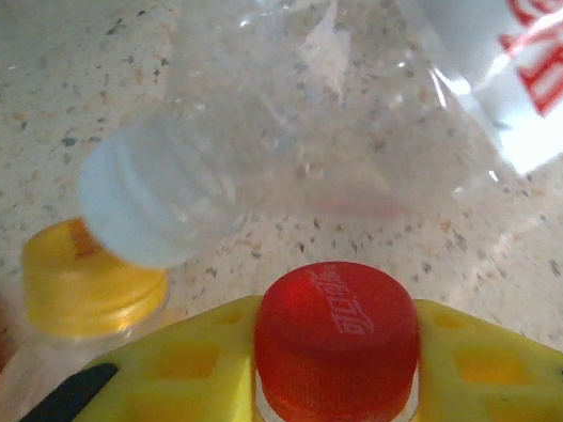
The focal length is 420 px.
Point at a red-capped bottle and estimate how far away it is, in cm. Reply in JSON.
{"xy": [337, 326], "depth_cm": 7.3}
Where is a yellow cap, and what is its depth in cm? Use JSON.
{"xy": [91, 278], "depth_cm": 8.7}
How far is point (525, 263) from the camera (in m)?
0.117
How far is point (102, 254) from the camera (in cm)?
9.0
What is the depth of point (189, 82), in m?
0.117
